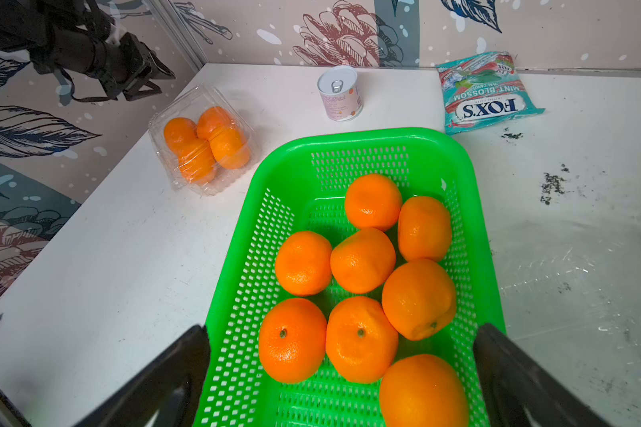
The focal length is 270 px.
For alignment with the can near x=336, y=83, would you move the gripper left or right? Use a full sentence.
Horizontally, the can near x=336, y=83 is offset from the gripper to the left.
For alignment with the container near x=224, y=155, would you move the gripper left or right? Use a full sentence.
Horizontally, the container near x=224, y=155 is offset from the gripper to the left.
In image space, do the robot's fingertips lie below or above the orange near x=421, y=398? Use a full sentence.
In the frame, the robot's fingertips are above the orange near x=421, y=398.
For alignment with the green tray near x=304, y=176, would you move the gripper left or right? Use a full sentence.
Horizontally, the green tray near x=304, y=176 is offset from the gripper to the left.
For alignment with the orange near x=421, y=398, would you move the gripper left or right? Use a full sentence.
Horizontally, the orange near x=421, y=398 is offset from the gripper to the right.
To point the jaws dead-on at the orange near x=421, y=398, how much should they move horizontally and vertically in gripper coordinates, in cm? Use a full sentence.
The alignment correction needed for the orange near x=421, y=398 in the gripper's own frame is 6.5 cm right and 15.8 cm down.
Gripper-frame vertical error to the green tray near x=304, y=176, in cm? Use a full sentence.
The gripper's vertical error to the green tray near x=304, y=176, expressed in its own frame, is 7.6 cm down.
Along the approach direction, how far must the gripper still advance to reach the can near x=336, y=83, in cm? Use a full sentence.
For the fingertips to be even with the can near x=336, y=83, the arm must advance 44.2 cm.
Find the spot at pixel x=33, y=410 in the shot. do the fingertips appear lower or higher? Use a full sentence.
The fingertips are higher in the shot.
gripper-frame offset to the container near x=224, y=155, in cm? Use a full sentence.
In the end effector's own frame, reaching the container near x=224, y=155 takes a move of 20.1 cm left, 7.4 cm down and 36.5 cm forward.
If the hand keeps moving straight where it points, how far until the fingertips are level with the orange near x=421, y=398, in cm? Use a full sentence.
The approach-axis offset between the TCP and the orange near x=421, y=398 is 6.3 cm.
